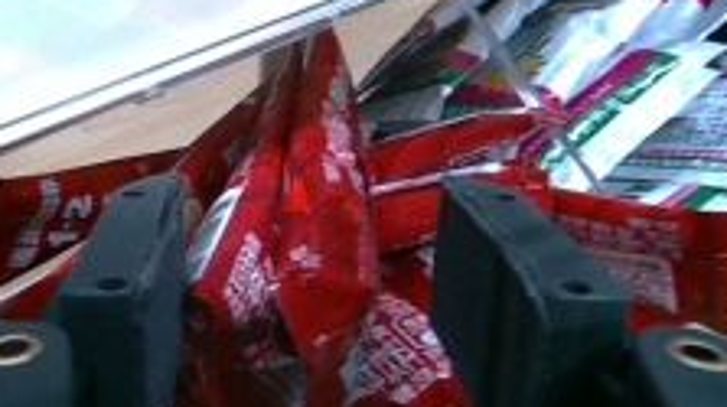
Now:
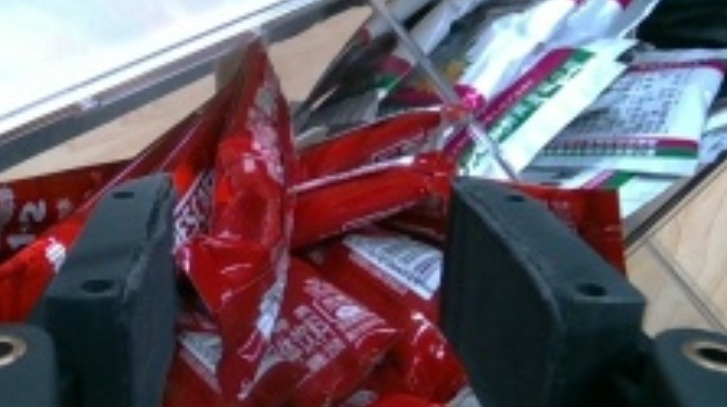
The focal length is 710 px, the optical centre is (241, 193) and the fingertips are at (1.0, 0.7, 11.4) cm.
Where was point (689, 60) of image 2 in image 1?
out of view
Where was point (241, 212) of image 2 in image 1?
[319, 217]
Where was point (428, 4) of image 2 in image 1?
out of view
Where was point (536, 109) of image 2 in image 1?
[615, 115]
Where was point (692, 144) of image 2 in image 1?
out of view
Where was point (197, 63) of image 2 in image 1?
[266, 50]
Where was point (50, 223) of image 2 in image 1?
[94, 219]
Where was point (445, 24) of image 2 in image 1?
[515, 18]
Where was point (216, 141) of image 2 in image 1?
[288, 134]
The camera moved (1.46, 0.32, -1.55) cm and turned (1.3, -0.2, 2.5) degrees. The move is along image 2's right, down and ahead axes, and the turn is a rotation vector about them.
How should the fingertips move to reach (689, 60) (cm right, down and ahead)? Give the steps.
Same point in image 1: out of view, so can't triangulate
Depth ≈ 23.4 cm
Right of the camera = (x - centre x) × depth / focal length = (689 - 241) × 23.4 / 710 = 14.8 cm
Down from the camera = (y - centre y) × depth / focal length = (60 - 193) × 23.4 / 710 = -4.4 cm
Offset = (right, down, depth) - fingertips = (14.8, -4.4, 23.4) - (1.0, 0.7, 11.4) = (13.8, -5.1, 12.0) cm
Between the fingers? no
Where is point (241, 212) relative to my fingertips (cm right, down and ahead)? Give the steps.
Same point in image 1: (319, 217)
Lens distortion: small
Corrected for the turn = (319, 217) rotated by (-1.3, 0.2, -2.5) degrees = (323, 230)
Shift in x = 323 - 241 = 82 px
Pixels from centre = 323 - 241 = 82 px
Depth = (focal length × move right - pixels from centre × move ahead) / shift = (710 × 1.46 - 82 × (-1.55)) / 82 = (1036.6 - (-127.1)) / 82 = 1163.7 / 82 = 14.2 cm
Right of the camera = (x - centre x) × depth / focal length = (241 - 241) × 14.2 / 710 = 0.0 cm
Down from the camera = (y - centre y) × depth / focal length = (212 - 193) × 14.2 / 710 = 0.4 cm
Offset = (right, down, depth) - fingertips = (0.0, 0.4, 14.2) - (1.0, 0.7, 11.4) = (-1.0, -0.3, 2.8) cm
Between the fingers? no
